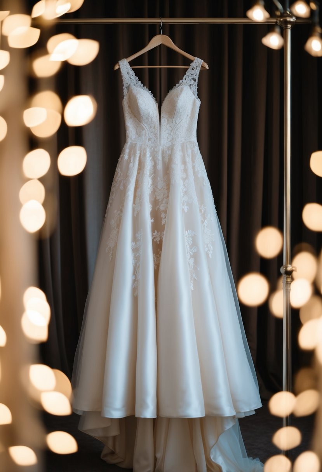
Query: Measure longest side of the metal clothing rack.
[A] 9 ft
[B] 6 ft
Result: [B]
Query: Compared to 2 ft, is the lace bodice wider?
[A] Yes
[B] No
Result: [B]
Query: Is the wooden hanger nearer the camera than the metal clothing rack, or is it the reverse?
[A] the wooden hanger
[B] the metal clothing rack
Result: [B]
